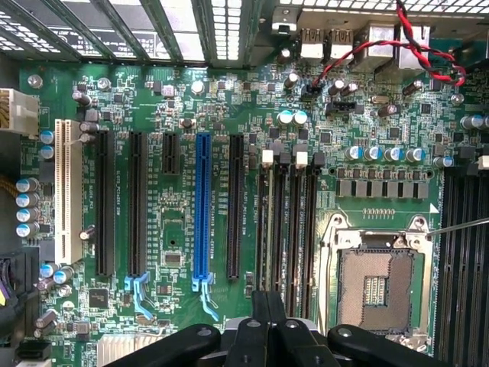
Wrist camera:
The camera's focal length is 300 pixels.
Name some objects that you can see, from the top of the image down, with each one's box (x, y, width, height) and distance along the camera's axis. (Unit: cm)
- cylindrical capacitor: [284, 72, 16, 17], 18.4 cm
- cylindrical capacitor: [402, 80, 21, 16], 18.7 cm
- cylindrical capacitor: [328, 80, 17, 16], 18.5 cm
- cylindrical capacitor: [340, 83, 18, 13], 18.6 cm
- cylindrical capacitor: [72, 90, 20, 16], 18.0 cm
- cylindrical capacitor: [277, 111, 16, 15], 18.9 cm
- white PCI slot: [54, 119, 29, 146], 17.9 cm
- cylindrical capacitor: [40, 130, 14, 15], 18.3 cm
- black PCIe slot: [95, 131, 20, 145], 18.3 cm
- black PCIe slot: [128, 132, 19, 145], 18.7 cm
- black PCIe slot: [227, 134, 17, 146], 19.0 cm
- cylindrical capacitor: [384, 148, 16, 13], 19.3 cm
- cylindrical capacitor: [432, 157, 22, 11], 19.5 cm
- cylindrical capacitor: [16, 177, 24, 16], 18.4 cm
- cylindrical capacitor: [15, 193, 25, 15], 18.3 cm
- cylindrical capacitor: [16, 207, 24, 16], 18.4 cm
- cylindrical capacitor: [16, 222, 24, 16], 18.4 cm
- cylindrical capacitor: [40, 262, 20, 16], 18.7 cm
- cylindrical capacitor: [53, 266, 20, 18], 18.8 cm
- cylindrical capacitor: [35, 309, 22, 20], 19.2 cm

